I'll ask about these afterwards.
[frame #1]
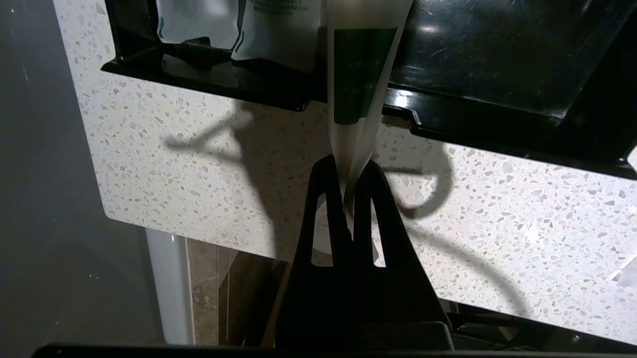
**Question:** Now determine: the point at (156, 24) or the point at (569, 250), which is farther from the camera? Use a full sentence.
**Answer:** Of the point at (156, 24) and the point at (569, 250), the more distant from the viewpoint is the point at (569, 250).

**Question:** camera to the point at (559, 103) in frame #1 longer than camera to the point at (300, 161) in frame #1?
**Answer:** no

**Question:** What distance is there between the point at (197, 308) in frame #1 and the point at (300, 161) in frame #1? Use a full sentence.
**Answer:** The point at (197, 308) in frame #1 and the point at (300, 161) in frame #1 are 64.8 cm apart.

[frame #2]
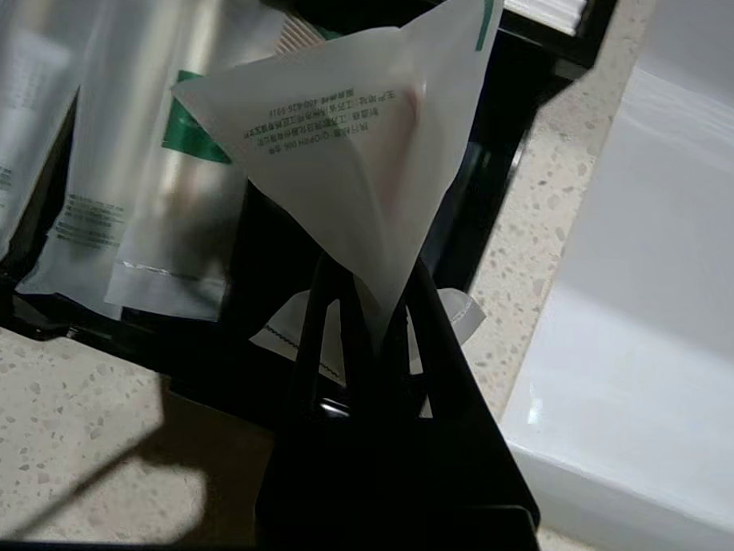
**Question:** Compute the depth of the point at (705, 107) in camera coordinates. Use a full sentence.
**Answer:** The picture puts the point at (705, 107) at a depth of 34.1 cm.

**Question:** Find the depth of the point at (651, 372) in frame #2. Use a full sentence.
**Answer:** The point at (651, 372) in frame #2 lies at roughly 34.3 cm from the camera.

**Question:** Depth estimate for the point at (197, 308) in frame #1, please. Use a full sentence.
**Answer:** From where the picture was taken, the point at (197, 308) in frame #1 is about 71.3 cm away.

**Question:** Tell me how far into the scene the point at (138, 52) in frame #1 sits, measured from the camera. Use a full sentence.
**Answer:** The distance between the camera and the point at (138, 52) in frame #1 comes out to 13.9 cm.

